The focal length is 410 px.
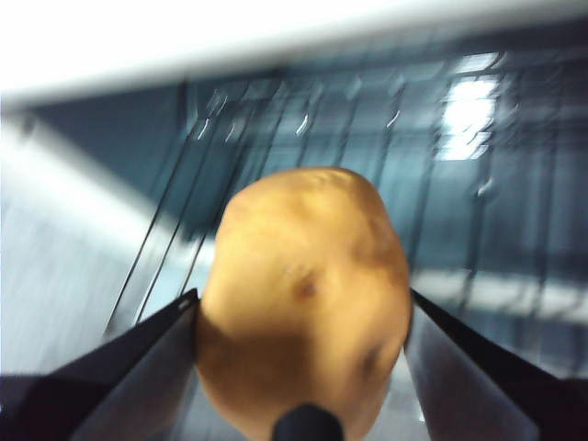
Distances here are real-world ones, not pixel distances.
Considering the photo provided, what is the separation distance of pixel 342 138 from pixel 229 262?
7.43 inches

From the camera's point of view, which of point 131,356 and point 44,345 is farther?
point 44,345

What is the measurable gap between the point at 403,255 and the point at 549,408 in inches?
2.14

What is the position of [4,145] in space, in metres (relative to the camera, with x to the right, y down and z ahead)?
(-0.136, -0.034, 0.190)

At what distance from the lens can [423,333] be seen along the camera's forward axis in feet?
0.36

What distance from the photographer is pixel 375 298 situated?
10.0 cm

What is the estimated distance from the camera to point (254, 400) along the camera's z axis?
10.1cm

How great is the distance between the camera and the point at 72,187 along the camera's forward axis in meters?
0.22

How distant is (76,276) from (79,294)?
23 millimetres

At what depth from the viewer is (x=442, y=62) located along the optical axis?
0.838ft

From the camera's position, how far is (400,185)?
0.817 feet

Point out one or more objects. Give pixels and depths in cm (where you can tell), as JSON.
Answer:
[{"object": "wire rack", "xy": [303, 138]}, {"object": "potato", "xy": [303, 304], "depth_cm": 9.9}]

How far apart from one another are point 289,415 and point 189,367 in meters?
0.05

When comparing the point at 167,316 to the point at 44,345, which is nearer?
the point at 167,316

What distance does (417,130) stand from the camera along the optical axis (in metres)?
0.26

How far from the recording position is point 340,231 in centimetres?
10.3

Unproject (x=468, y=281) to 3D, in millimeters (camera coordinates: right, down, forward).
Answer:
(84, 32, 210)

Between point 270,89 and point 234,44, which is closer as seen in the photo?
point 234,44
